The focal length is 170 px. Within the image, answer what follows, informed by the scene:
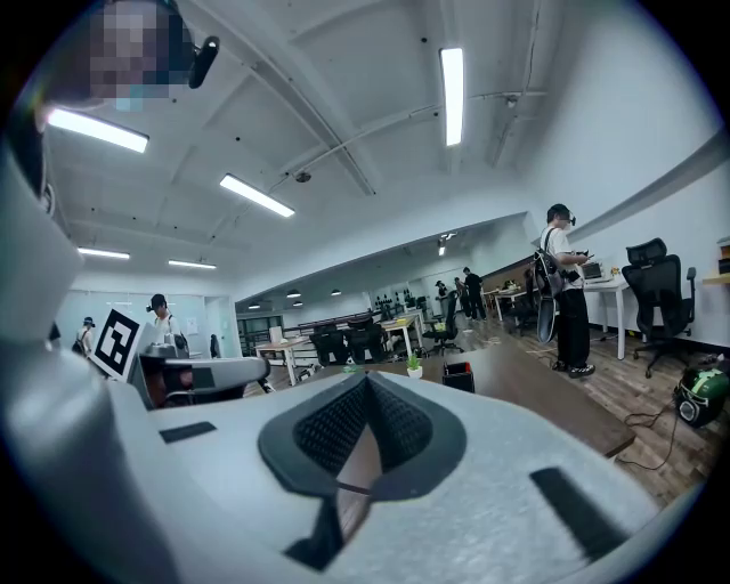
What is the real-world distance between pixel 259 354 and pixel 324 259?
2374 millimetres

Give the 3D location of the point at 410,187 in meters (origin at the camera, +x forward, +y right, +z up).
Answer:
(3.055, 0.826, 1.897)

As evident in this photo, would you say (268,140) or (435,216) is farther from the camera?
(435,216)

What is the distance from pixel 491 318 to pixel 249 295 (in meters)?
7.221

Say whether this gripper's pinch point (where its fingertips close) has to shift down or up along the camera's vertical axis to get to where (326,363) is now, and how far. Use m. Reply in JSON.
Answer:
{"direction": "down", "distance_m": 1.185}

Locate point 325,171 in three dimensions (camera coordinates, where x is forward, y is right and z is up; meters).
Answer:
(2.623, -0.734, 1.958)

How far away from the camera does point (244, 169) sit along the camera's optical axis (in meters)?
2.137

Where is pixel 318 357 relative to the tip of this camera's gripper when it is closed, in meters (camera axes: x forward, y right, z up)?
(2.459, -0.779, -1.122)

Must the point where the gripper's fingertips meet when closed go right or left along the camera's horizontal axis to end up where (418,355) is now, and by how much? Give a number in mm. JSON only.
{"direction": "right", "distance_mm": 887}

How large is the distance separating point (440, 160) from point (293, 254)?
3761 mm

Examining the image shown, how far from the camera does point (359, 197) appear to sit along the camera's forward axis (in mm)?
3411

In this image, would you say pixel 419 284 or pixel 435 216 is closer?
pixel 435 216

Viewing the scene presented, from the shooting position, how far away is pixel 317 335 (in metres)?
2.397

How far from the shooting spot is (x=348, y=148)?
2196mm

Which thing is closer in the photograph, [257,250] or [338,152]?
[338,152]

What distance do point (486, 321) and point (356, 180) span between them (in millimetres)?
4920

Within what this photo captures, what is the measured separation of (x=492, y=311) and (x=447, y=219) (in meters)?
3.914

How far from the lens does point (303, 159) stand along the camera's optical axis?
7.593 ft

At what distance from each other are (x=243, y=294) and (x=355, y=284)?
353.1 centimetres

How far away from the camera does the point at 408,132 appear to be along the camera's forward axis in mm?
2023

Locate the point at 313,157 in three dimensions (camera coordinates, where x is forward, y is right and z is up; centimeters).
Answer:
(233.3, -88.5, 204.1)

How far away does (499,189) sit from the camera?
7.937 ft

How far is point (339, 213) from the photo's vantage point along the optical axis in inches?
140.27

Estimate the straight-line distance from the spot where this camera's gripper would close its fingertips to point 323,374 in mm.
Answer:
1088

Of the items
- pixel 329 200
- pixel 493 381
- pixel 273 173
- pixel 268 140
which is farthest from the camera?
pixel 329 200

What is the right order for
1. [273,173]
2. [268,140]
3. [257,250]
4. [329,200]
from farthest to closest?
[257,250] → [329,200] → [273,173] → [268,140]

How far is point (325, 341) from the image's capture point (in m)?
2.436
